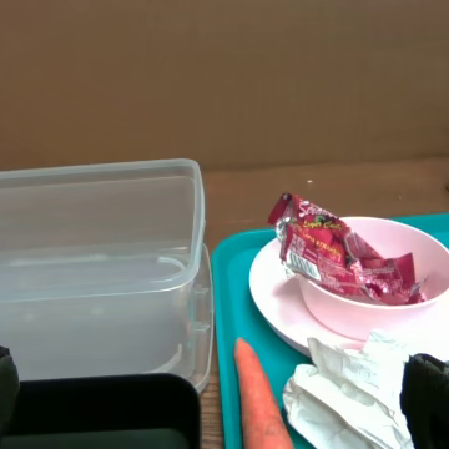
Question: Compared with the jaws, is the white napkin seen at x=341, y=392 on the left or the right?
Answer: right

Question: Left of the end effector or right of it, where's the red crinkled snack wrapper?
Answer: right

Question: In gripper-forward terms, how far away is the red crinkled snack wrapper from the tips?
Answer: 211 mm

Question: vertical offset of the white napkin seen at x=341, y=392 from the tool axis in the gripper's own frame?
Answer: down by 119 mm

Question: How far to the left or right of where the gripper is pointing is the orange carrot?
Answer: right by 33 mm

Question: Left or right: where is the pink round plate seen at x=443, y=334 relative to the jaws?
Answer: right

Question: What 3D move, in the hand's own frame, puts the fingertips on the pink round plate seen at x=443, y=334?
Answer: right by 165 mm, then down by 122 mm, then forward by 151 mm

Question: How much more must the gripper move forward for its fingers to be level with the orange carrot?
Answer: 82 mm

